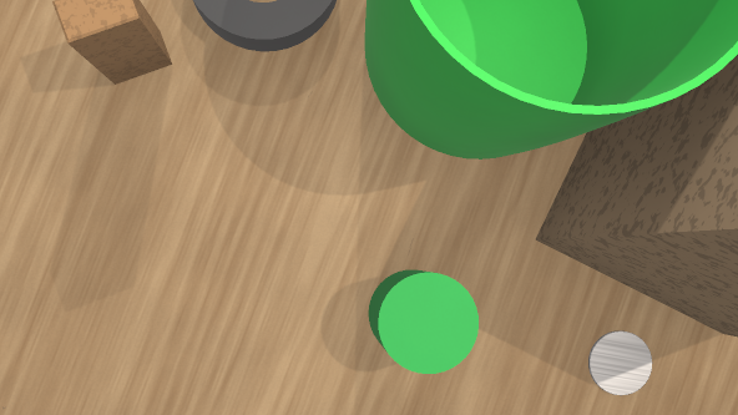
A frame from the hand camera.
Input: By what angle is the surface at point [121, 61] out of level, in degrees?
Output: 90°
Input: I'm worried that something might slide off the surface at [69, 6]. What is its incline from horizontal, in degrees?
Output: 0°
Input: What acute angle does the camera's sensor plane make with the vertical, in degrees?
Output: 85°
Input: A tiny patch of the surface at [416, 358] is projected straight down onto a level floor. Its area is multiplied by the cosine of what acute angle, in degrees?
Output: 0°
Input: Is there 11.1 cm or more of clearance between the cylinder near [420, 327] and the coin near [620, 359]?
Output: No
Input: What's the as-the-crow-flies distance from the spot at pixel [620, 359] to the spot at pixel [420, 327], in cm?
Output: 9.8 cm
